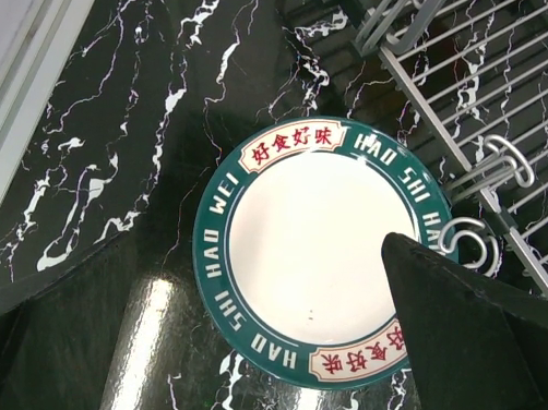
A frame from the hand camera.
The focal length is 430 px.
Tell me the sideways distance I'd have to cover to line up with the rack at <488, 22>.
Right 0.240 m.

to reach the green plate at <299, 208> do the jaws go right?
Yes.

